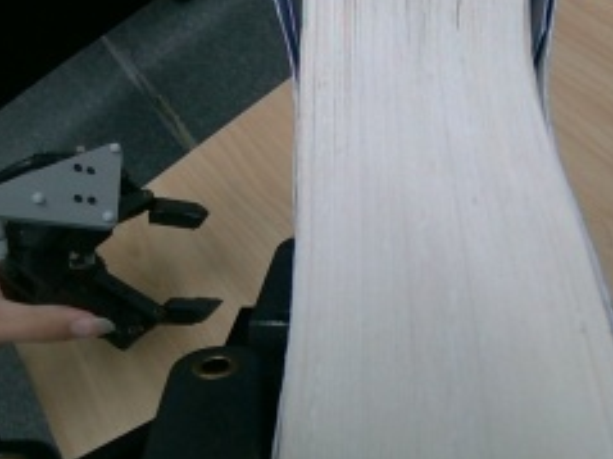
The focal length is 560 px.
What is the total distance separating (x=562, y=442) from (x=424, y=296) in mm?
24

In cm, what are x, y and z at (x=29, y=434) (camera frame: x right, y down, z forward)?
(-54.3, 40.6, 114.9)

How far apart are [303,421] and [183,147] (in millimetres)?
1352

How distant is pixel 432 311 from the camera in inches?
2.83

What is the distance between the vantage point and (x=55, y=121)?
154.3 cm

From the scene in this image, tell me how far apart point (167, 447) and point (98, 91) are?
1626 millimetres

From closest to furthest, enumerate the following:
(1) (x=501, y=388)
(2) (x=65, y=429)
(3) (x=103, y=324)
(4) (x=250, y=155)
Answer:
(1) (x=501, y=388) < (3) (x=103, y=324) < (2) (x=65, y=429) < (4) (x=250, y=155)

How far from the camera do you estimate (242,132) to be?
1.738 ft

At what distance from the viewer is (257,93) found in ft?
4.514

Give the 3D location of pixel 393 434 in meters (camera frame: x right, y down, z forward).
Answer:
(0.010, 0.024, 0.064)

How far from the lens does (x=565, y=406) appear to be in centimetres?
6.2

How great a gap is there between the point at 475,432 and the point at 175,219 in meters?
0.384

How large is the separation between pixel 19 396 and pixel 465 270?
4.326 feet

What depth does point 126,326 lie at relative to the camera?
1.202 ft

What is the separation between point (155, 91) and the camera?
148.4 centimetres

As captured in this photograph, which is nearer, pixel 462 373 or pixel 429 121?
pixel 462 373

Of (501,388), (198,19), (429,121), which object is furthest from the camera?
(198,19)

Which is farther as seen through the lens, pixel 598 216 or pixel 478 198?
pixel 598 216

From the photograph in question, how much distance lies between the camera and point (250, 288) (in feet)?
1.488

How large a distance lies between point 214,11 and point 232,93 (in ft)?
1.012

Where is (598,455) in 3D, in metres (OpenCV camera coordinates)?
(0.032, 0.025, 0.058)

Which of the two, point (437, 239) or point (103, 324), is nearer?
point (437, 239)

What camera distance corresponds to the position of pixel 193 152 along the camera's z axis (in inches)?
21.10
